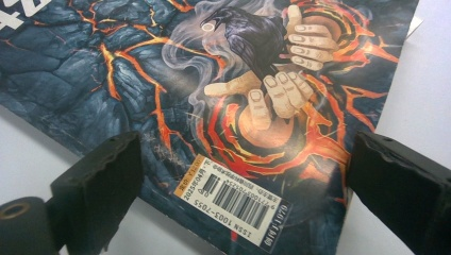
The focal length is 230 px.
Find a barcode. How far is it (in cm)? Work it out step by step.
Position in the image: (234, 200)
Edge pixels: (218, 192), (262, 218)
Apparent size = √((262 − 218)² + (218 − 192)²) = 51 px
True size ≈ 1.8 cm
Depth = focal length × true size / apparent size = 230 × 1.8 / 51 = 8.1 cm
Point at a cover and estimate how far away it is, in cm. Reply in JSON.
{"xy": [160, 80], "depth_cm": 10.8}
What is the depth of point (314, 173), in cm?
8.8
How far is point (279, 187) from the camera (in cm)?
8.7
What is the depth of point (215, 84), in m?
0.106
